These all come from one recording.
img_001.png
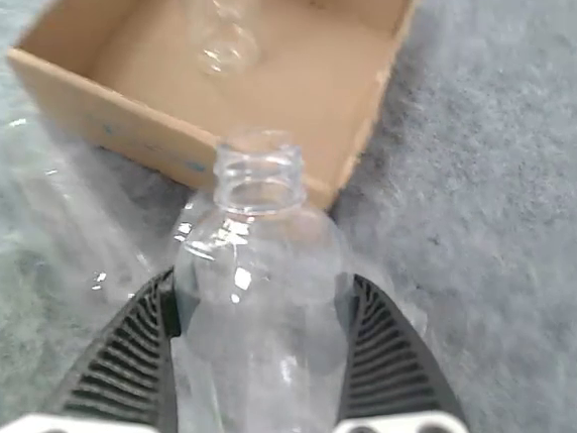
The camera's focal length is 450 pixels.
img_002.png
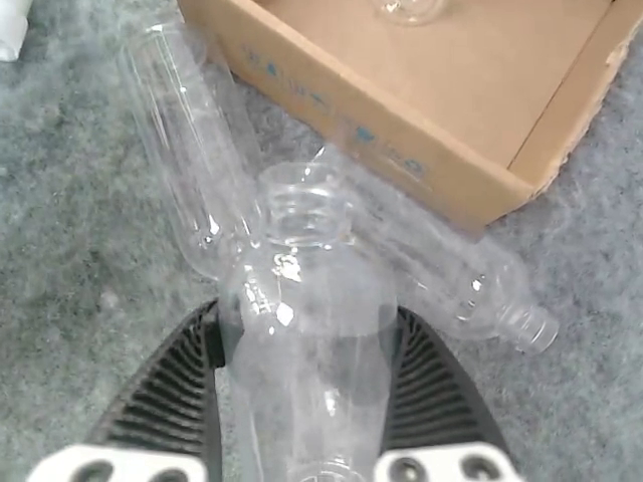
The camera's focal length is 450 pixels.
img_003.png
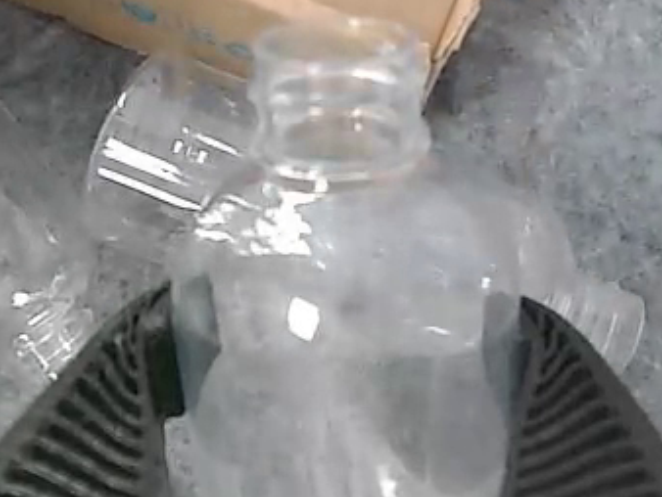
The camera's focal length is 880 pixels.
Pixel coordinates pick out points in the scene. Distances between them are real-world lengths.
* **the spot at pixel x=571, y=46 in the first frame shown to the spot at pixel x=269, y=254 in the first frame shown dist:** 29.8 centimetres.
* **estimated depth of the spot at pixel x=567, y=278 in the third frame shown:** 19.9 centimetres.
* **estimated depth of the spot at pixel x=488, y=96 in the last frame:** 21.1 centimetres.
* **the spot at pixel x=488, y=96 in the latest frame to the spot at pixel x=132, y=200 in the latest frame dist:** 8.7 centimetres.
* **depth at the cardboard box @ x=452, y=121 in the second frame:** 21.6 centimetres.
